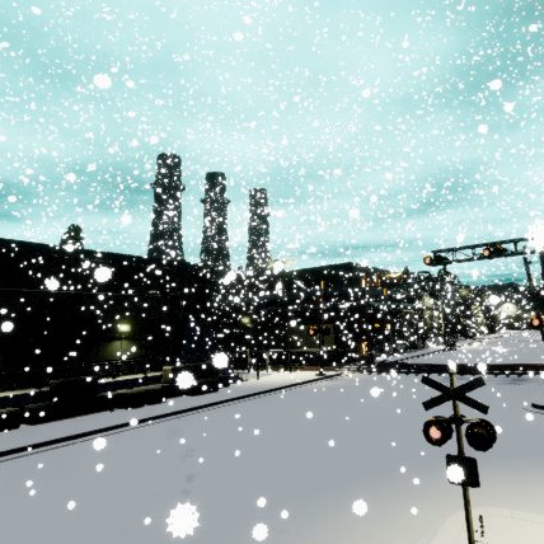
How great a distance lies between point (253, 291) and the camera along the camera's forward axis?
181ft

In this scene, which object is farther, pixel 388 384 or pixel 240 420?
pixel 388 384

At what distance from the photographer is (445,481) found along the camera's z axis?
35.0 ft

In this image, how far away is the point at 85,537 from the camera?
9572 millimetres

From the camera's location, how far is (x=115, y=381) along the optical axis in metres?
25.0

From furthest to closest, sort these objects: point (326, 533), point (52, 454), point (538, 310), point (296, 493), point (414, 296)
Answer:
1. point (414, 296)
2. point (538, 310)
3. point (52, 454)
4. point (296, 493)
5. point (326, 533)

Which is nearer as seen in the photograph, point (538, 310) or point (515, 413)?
point (515, 413)

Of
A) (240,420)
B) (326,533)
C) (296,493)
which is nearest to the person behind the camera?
(326,533)

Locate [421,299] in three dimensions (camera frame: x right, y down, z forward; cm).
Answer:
(2390, 420, 6270)

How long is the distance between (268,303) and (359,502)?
49.0m

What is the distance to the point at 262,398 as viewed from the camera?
25.9 m

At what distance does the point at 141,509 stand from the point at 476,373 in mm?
25287

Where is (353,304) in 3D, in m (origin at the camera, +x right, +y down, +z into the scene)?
(8.78, 3.26, 42.24)

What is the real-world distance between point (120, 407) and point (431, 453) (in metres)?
17.1

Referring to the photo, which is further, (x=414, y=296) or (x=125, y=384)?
(x=414, y=296)

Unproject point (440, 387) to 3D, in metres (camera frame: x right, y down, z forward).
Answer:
(2.80, 1.87, 6.62)

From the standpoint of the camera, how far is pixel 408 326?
58549 mm

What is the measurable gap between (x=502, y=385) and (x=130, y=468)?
21477 millimetres

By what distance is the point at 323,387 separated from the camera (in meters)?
29.0

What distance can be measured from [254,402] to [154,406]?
5.49 metres

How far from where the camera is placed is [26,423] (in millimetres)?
21252

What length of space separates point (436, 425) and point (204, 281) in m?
38.2

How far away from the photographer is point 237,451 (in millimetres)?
13790
